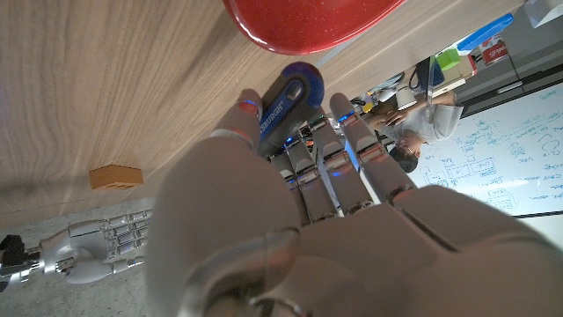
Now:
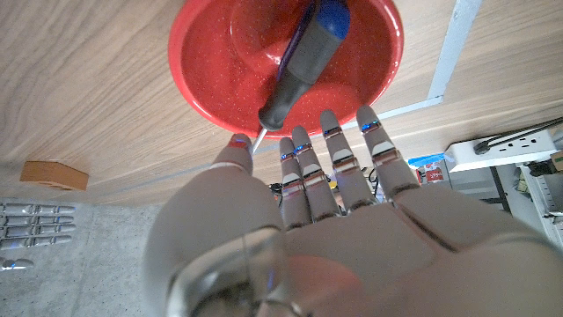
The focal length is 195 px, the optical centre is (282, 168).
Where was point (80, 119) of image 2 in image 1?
[110, 110]
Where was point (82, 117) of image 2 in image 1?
[111, 107]
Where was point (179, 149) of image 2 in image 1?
[208, 113]
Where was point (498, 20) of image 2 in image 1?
out of view
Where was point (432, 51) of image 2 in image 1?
out of view
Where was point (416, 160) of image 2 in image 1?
[468, 42]
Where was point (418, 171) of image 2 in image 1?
[471, 55]
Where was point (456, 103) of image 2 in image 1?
out of view
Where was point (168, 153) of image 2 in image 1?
[200, 122]
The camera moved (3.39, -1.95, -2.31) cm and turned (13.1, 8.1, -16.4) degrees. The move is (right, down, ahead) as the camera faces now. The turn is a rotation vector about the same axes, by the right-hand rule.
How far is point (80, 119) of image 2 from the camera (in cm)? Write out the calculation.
In image 1: (110, 110)
Lens distortion: small
Corrected for the turn = (110, 110) rotated by (-13.1, -8.1, 16.4) degrees = (90, 99)
Disparity in y = 99 - 119 = -20 px
Pixels from centre = 99 - 168 = -69 px
Depth = (focal length · move down - pixels from centre · move ahead) / disparity = (195 · (-1.95) - (-69) · (-2.31)) / (-20) = (-380.25 - 159.39) / (-20) = -539.64 / (-20) = 27.0 cm
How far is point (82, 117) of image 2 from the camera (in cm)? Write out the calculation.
In image 1: (111, 107)
Lens distortion: small
Corrected for the turn = (111, 107) rotated by (-13.1, -8.1, 16.4) degrees = (93, 96)
Disparity in y = 96 - 117 = -21 px
Pixels from centre = 96 - 168 = -72 px
Depth = (focal length · move down - pixels from centre · move ahead) / disparity = (195 · (-1.95) - (-72) · (-2.31)) / (-21) = (-380.25 - 166.32) / (-21) = -546.57 / (-21) = 26.0 cm
